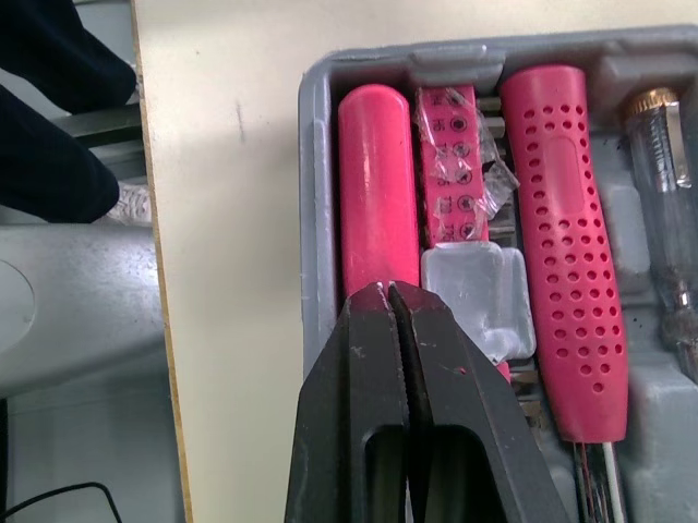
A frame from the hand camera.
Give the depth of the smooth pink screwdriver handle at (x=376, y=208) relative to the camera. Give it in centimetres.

10.5

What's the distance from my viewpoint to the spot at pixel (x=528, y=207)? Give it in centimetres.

11.2

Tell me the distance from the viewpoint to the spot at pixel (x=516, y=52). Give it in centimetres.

10.8

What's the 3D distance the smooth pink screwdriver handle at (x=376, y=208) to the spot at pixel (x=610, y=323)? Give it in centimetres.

6.4

